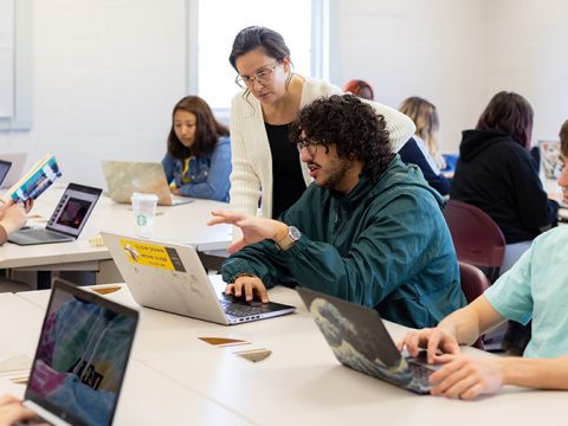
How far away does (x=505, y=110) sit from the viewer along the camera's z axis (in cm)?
445

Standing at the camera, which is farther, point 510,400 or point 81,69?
point 81,69

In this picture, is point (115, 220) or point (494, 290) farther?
point (115, 220)

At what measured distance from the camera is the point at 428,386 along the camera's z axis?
6.08ft

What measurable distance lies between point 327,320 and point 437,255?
696 millimetres

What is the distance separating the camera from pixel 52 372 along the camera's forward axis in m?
1.74

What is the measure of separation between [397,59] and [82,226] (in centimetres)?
418

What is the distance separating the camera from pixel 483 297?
2.28 meters

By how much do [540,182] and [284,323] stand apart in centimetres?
231

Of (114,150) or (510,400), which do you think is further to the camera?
(114,150)

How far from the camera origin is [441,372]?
5.99ft

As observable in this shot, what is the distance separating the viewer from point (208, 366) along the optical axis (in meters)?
2.06

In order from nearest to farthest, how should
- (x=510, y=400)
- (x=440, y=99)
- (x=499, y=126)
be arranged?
(x=510, y=400) → (x=499, y=126) → (x=440, y=99)

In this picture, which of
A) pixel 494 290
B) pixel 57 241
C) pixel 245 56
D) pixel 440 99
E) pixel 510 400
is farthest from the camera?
pixel 440 99

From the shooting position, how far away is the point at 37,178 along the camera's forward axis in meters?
3.82

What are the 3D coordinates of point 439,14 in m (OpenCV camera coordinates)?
(1.18, -1.50, 7.66)

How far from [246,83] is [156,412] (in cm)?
161

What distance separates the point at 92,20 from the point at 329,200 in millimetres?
3848

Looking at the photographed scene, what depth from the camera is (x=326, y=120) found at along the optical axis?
2586mm

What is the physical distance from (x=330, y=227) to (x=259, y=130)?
73 cm

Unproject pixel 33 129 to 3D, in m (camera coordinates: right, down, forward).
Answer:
(-1.50, -0.50, 6.14)

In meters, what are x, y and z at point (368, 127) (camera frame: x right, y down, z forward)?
(0.22, -0.22, 2.60)

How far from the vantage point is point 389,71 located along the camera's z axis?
745 centimetres
